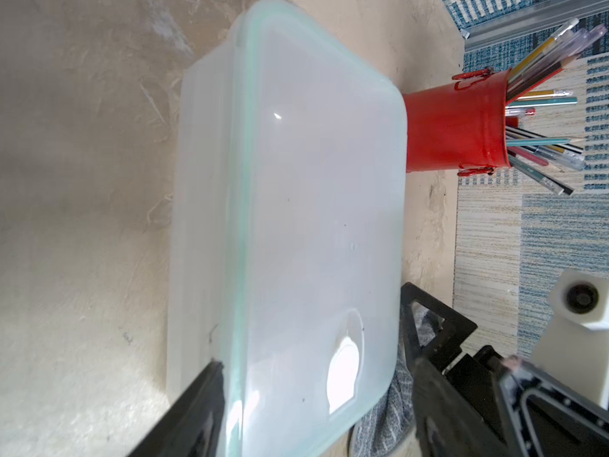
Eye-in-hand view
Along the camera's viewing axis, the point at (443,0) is 43.1 centimetres out.
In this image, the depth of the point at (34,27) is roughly 11.7 centimetres.
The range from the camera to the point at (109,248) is 14.2 centimetres.
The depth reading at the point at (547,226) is 48.4 centimetres.
